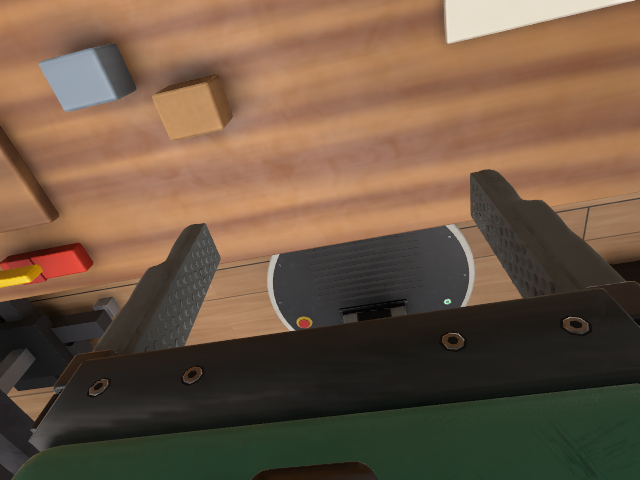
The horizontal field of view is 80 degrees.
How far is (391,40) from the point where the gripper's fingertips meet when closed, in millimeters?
230

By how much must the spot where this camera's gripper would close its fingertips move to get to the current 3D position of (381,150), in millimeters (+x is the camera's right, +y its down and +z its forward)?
(53, -78, 209)

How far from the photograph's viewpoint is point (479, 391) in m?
0.060

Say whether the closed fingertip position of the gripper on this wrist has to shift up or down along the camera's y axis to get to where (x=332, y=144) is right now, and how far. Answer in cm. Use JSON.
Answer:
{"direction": "up", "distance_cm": 8.3}

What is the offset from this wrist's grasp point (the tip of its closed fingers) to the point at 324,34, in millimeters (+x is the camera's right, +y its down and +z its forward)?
(-3, -163, 156)

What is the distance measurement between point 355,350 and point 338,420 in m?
0.014

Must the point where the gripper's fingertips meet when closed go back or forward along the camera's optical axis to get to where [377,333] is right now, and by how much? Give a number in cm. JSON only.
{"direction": "back", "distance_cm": 9.0}

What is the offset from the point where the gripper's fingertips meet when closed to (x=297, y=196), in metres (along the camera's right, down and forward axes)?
(-0.030, -0.036, 0.238)

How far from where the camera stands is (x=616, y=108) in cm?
34.7

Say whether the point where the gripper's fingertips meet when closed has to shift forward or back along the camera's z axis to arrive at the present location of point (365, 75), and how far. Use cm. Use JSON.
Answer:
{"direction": "forward", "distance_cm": 17.3}

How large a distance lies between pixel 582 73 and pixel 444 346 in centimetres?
37.2

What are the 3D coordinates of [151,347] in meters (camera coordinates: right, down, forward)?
(-0.050, 0.032, 0.114)

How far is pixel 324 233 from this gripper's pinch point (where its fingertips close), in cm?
26.2

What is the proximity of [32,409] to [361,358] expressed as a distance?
2.433 metres

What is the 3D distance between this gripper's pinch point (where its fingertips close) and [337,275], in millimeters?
891

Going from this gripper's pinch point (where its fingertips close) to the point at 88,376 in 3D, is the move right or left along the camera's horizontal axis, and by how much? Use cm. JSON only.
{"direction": "left", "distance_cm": 5.7}

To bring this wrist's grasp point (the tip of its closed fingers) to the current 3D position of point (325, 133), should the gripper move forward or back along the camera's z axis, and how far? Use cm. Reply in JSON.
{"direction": "forward", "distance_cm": 20.1}

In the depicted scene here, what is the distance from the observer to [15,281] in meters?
0.388

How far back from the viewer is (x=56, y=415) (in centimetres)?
7.5

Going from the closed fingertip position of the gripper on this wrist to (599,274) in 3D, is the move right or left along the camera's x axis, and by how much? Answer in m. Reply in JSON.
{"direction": "right", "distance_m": 0.060}
